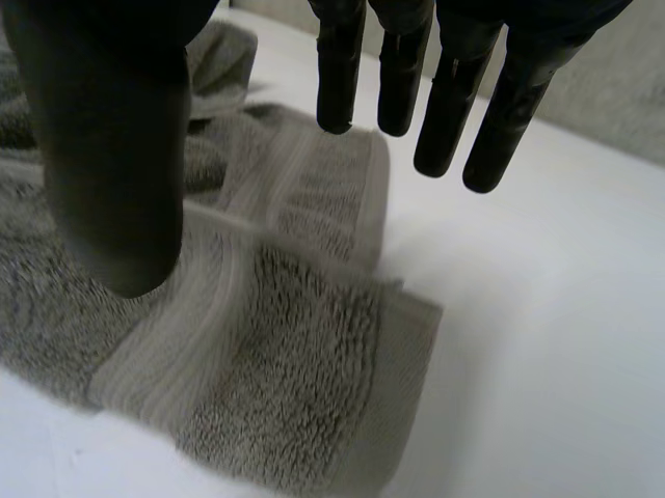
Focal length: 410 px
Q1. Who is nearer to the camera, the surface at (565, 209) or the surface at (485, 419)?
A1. the surface at (485, 419)

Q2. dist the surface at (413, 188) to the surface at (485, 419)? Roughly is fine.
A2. around 198mm

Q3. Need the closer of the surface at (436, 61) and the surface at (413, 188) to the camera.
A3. the surface at (413, 188)

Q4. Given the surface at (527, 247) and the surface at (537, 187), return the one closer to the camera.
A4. the surface at (527, 247)

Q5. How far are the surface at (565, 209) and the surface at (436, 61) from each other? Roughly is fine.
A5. around 363mm

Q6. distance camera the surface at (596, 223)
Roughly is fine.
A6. around 348mm

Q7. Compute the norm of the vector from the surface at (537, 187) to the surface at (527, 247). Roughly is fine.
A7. around 102mm

